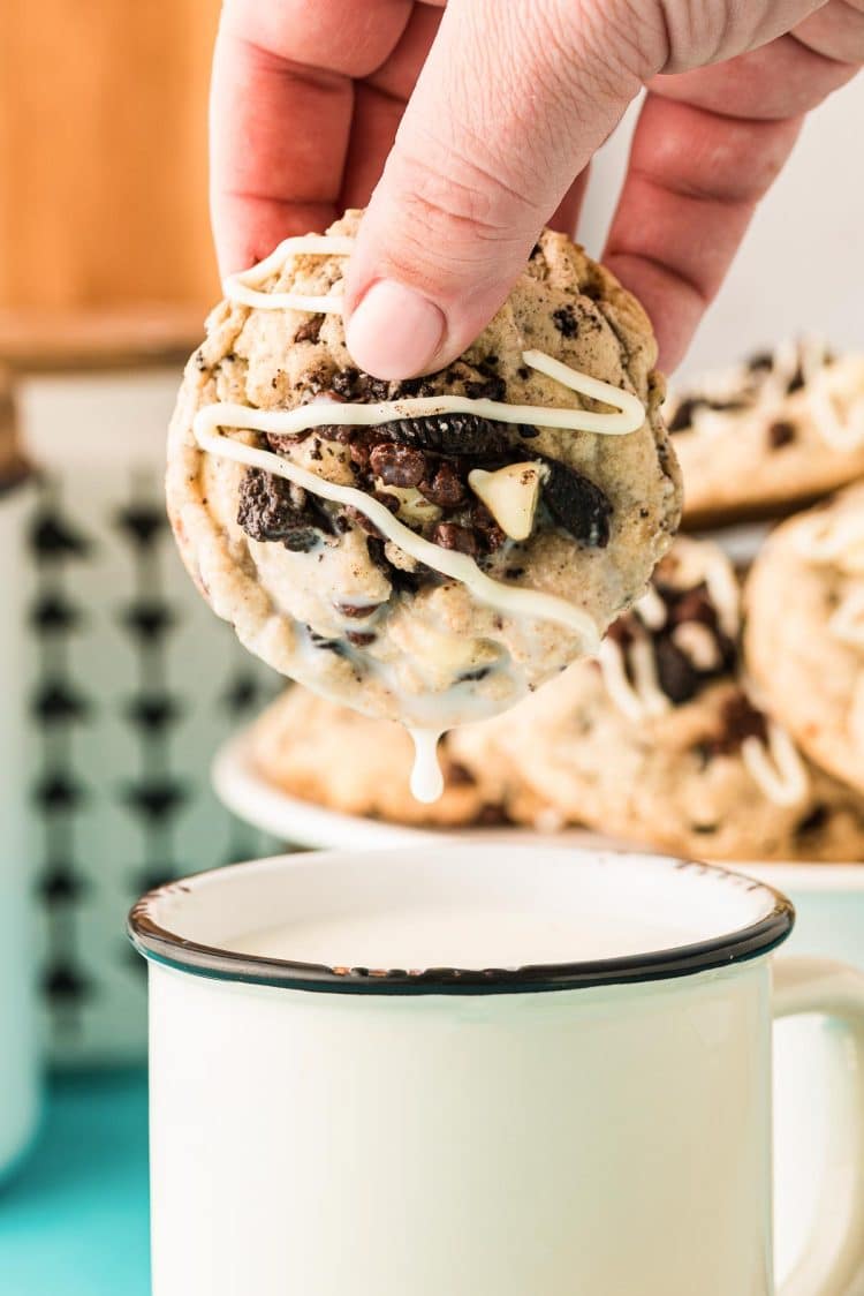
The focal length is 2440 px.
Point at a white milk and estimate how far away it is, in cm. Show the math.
Position in the image: (460, 939)
Opposite edges: (227, 942), (697, 934)
Apparent size = √((697 − 227)² + (942 − 934)²) = 470 px
Actual size ≈ 7.0 cm
Distance from the camera = focal length × actual size / apparent size = 2440 × 7.0 / 470 = 36.3 cm
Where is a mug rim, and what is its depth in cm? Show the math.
Position in the image: (454, 978)
Opposite edges: (137, 947), (790, 931)
Apparent size = √((790 − 137)² + (947 − 931)²) = 653 px
Actual size ≈ 8.5 cm
Distance from the camera = focal length × actual size / apparent size = 2440 × 8.5 / 653 = 31.8 cm
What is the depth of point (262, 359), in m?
0.338
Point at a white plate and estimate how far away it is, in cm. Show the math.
Position in the image: (335, 823)
Opposite edges: (216, 788), (615, 843)
Apparent size = √((615 − 216)² + (843 − 788)²) = 403 px
Actual size ≈ 7.8 cm
Distance from the camera = focal length × actual size / apparent size = 2440 × 7.8 / 403 = 47.2 cm
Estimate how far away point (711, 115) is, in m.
0.427
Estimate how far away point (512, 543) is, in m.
0.334
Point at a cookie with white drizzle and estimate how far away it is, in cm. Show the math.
Position in the image: (424, 484)
Opposite edges: (167, 492), (676, 477)
Apparent size = √((676 − 167)² + (492 − 477)²) = 509 px
Actual size ≈ 7.0 cm
Distance from the camera = focal length × actual size / apparent size = 2440 × 7.0 / 509 = 33.6 cm
